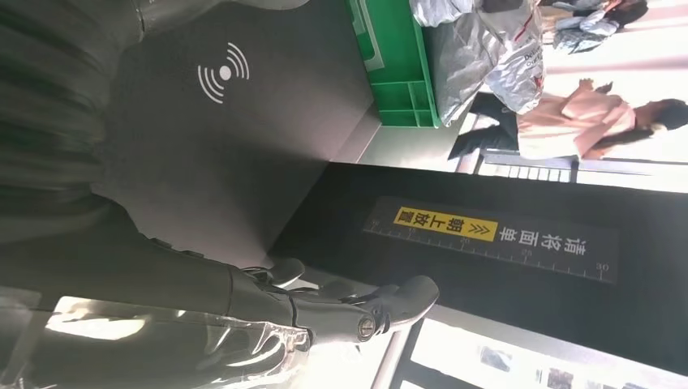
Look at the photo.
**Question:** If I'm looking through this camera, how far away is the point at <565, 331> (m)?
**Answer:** roughly 0.224 meters

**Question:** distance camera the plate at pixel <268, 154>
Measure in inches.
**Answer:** roughly 13.3 inches

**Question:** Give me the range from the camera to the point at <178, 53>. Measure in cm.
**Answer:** roughly 25.2 centimeters

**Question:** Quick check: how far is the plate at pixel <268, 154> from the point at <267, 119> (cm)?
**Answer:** roughly 3.3 centimeters

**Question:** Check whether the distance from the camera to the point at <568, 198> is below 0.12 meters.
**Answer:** no

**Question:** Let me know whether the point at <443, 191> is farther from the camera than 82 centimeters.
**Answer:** no

